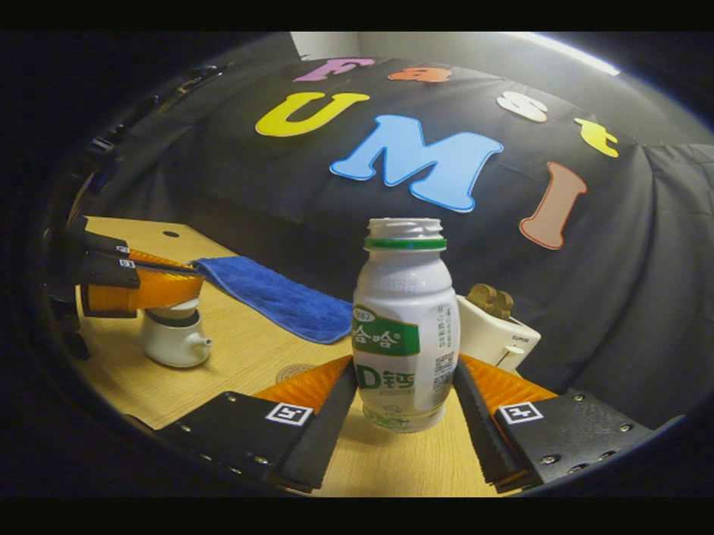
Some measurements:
Q1. Say whether the surface at (328, 134) sits closer to the lens than the surface at (491, 234) does.
A1. Nope.

Q2. please estimate depth for the surface at (394, 125)
I need it in cm. No need to be exact. Tell me briefly.
A2. The surface at (394, 125) has a depth from the camera of 54 cm.

Q3. How far apart are the surface at (594, 294) and the surface at (429, 289) in real space, point to point? I need it in cm. No need to be exact. Tell me briefly.
A3. The distance separating the surface at (594, 294) and the surface at (429, 289) is roughly 70 cm.

Q4. what depth is the surface at (429, 289) at
I need it in cm. No need to be exact. Tell me briefly.
A4. Along the camera's viewing axis, the surface at (429, 289) is 10 cm out.

